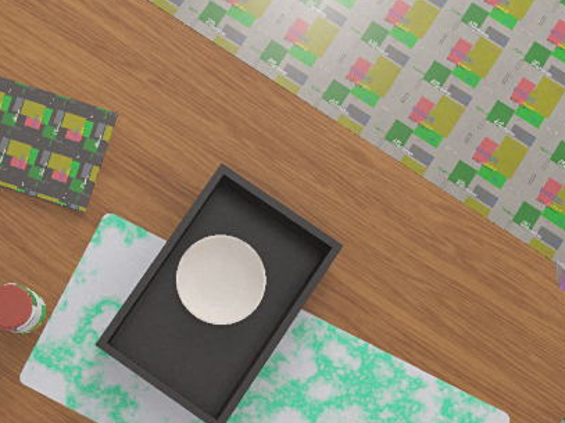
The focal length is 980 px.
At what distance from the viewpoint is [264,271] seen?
4.511 feet

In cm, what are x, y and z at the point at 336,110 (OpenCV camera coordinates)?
(11.6, -22.1, 215.9)

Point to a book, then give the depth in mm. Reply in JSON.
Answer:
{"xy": [28, 140], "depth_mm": 1376}

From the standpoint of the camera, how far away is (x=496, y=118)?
2.201 meters

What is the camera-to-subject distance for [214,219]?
1402mm

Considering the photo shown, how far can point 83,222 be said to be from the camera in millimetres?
1381

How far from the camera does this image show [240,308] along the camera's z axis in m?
1.376

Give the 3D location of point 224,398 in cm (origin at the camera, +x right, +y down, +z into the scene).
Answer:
(-8.2, 26.0, 136.7)

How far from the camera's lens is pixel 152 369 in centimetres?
136.0

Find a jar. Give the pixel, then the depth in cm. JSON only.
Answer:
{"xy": [15, 308], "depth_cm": 120.8}

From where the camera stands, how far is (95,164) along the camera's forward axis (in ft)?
4.539

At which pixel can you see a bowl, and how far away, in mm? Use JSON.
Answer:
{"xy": [221, 279], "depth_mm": 1387}

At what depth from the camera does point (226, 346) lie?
1.378 metres
